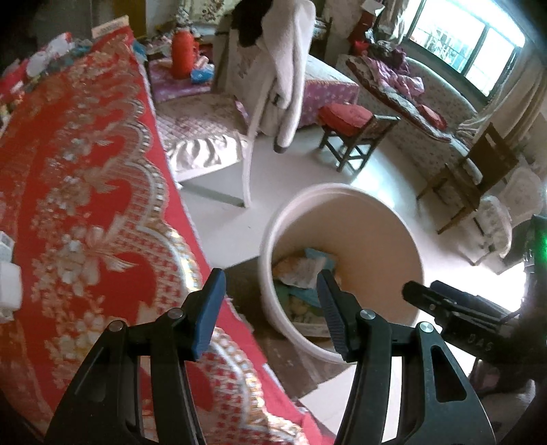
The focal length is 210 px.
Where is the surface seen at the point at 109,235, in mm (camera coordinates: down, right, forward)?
(12, -166, 171)

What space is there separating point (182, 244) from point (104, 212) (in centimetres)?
10.6

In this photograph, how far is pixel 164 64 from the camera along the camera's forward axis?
1.04 meters

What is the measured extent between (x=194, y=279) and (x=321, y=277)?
11.9cm

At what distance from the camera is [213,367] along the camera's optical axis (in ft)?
0.45

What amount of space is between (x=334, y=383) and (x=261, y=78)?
122.8 cm

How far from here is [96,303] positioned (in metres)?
0.14

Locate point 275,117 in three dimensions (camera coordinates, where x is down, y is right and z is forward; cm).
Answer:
(-35.1, 1.6, 63.3)

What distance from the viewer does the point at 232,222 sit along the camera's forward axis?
3.414 feet

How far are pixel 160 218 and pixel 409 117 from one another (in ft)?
6.99

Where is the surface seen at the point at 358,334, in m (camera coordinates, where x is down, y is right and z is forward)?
(0.043, 0.034, 0.069)

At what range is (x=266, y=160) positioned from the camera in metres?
1.28

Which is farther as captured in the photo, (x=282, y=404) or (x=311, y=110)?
(x=311, y=110)

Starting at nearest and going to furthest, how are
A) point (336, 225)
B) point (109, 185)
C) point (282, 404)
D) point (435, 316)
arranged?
point (435, 316) → point (282, 404) → point (109, 185) → point (336, 225)

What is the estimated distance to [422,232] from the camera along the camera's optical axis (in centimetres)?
125.3

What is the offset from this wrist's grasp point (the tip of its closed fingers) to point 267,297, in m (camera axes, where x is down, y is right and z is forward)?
(0.045, -0.003, 0.090)

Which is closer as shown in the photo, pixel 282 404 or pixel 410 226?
pixel 282 404

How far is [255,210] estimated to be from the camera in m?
1.09

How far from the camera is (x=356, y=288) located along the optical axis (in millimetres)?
440

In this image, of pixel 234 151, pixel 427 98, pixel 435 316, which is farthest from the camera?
pixel 427 98

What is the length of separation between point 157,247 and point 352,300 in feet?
0.56

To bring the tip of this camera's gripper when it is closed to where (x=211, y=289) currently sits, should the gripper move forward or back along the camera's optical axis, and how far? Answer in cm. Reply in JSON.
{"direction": "back", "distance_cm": 3.5}

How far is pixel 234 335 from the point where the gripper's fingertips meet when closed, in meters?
0.08

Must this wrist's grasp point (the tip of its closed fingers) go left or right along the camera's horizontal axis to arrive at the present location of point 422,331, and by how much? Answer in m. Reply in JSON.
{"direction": "right", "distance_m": 0.060}

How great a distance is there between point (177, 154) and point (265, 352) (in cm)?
62.8

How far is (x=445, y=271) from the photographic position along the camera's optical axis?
1126 millimetres

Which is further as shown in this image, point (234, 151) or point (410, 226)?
point (410, 226)
